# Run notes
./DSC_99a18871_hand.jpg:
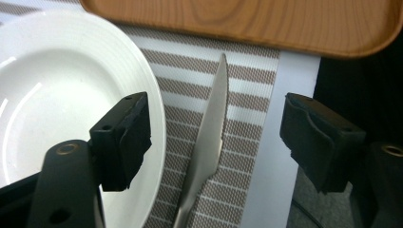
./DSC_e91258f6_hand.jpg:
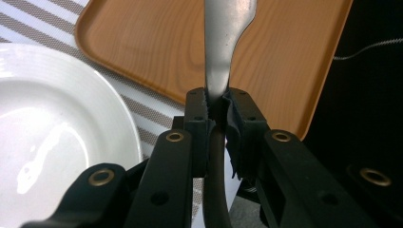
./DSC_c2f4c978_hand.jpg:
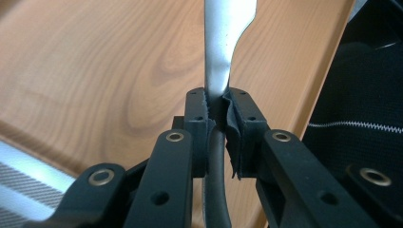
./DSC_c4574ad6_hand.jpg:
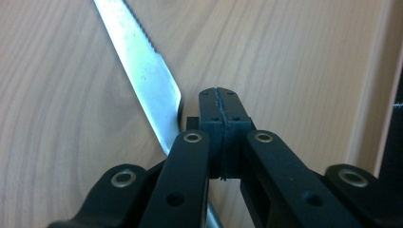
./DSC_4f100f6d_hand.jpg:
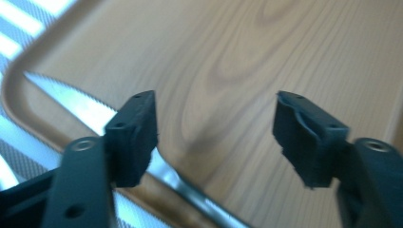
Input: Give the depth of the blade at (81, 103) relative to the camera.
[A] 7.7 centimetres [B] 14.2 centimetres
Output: B
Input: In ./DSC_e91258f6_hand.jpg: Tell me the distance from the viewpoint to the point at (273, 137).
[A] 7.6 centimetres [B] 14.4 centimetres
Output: A
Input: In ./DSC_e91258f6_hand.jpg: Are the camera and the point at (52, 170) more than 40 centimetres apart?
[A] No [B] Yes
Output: A
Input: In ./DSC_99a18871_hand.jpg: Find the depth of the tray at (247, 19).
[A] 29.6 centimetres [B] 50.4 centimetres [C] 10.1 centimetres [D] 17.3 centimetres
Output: D
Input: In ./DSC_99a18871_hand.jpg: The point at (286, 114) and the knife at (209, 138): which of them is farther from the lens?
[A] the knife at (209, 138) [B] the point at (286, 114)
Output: A
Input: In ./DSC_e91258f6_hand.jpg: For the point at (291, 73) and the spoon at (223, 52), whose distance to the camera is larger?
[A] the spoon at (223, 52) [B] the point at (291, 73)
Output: B
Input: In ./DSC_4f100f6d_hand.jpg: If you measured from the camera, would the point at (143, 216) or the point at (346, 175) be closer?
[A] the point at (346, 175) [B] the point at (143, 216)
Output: A
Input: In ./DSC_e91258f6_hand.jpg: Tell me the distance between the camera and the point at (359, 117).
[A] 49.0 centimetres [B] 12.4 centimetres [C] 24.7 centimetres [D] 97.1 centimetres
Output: C
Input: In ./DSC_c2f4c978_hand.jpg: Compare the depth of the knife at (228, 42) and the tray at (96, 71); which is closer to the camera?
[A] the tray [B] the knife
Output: B
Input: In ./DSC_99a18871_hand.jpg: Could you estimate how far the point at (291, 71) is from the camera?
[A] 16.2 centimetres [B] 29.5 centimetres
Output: A
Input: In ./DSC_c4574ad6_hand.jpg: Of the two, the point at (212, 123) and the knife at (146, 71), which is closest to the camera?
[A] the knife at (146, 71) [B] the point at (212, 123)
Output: B
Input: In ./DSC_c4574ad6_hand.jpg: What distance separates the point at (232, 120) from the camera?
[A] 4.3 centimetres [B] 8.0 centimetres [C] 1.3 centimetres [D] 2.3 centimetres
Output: B
